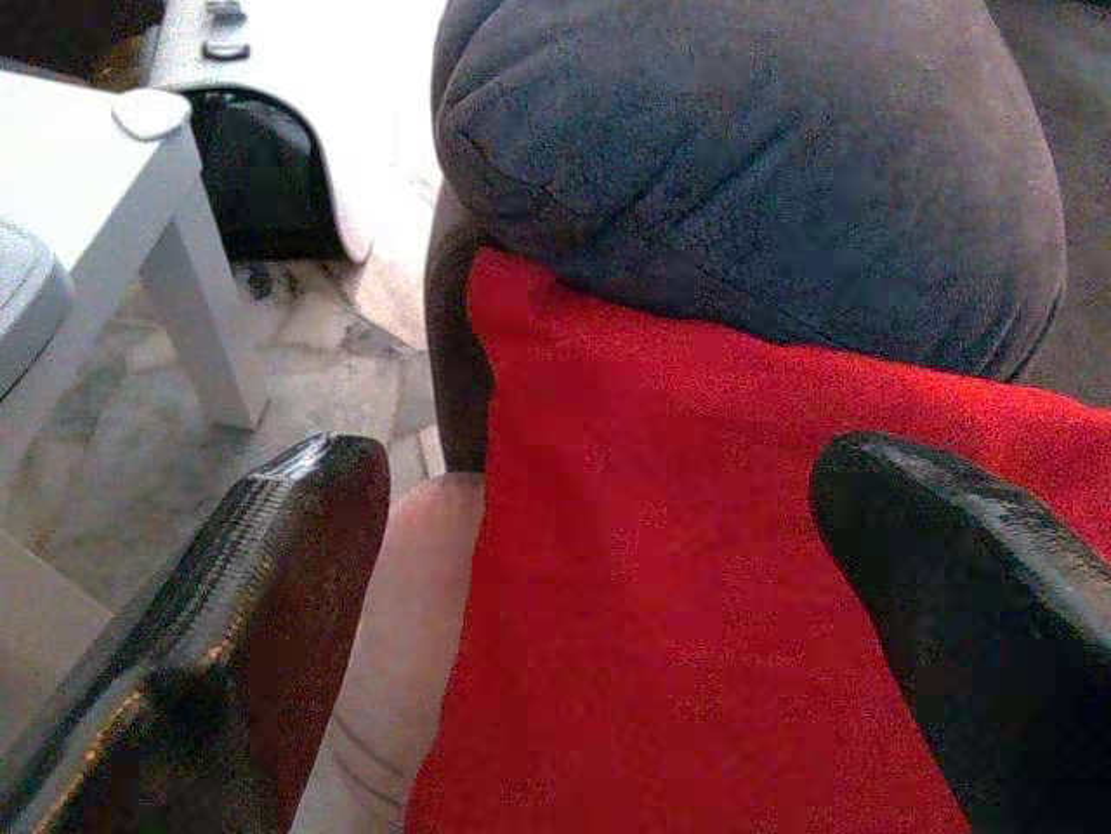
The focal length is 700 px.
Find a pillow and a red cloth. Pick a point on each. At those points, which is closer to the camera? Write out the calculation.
Pillow: pixel (823, 172), depth ≈ 19.5 cm
Red cloth: pixel (669, 669), depth ≈ 24.1 cm
Depths: 19.5 < 24.1
Closer to the camera: pillow
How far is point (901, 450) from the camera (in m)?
0.088
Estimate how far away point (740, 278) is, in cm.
20.9
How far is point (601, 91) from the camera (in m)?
0.186
